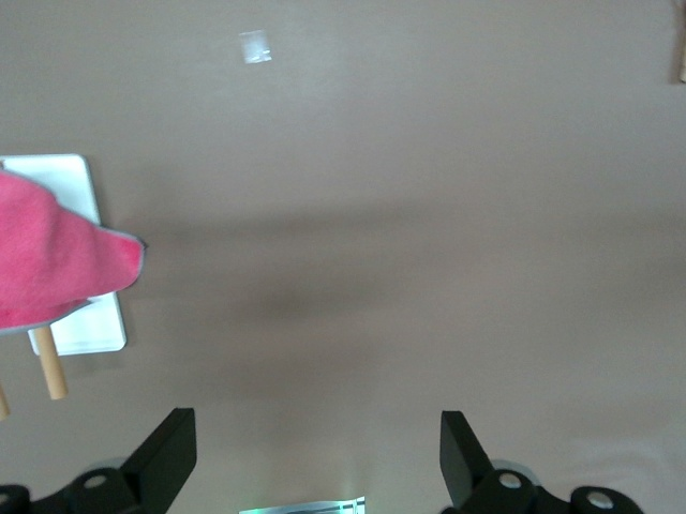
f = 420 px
(1) Depth of the wooden peg located at (48,369) from the viewer in centimeters?
Solution: 41.3 cm.
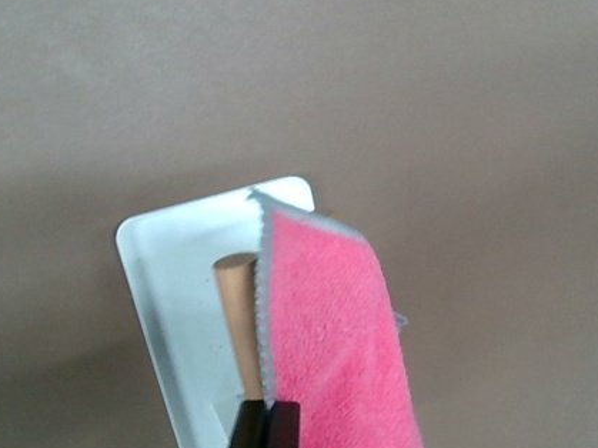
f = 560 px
(2) Depth of the cloth located at (337,347) from the viewer in centimeters?
Solution: 18.3 cm.
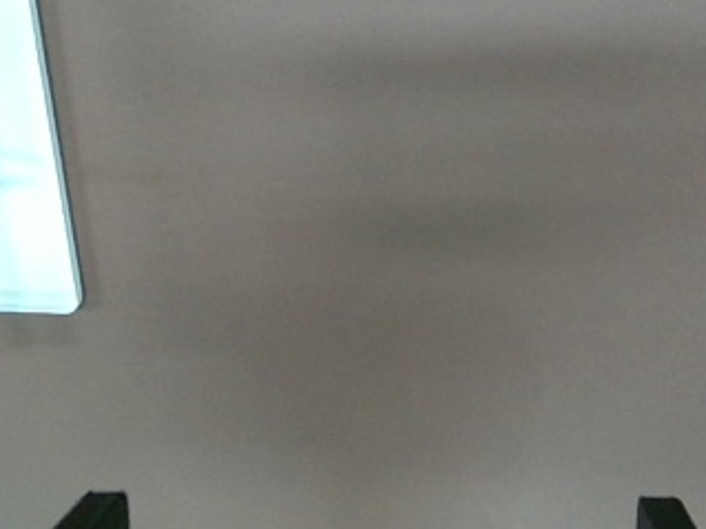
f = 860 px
(3) Depth of the spot at (302,454) from the viewer in centimeters?
Solution: 64.3 cm.
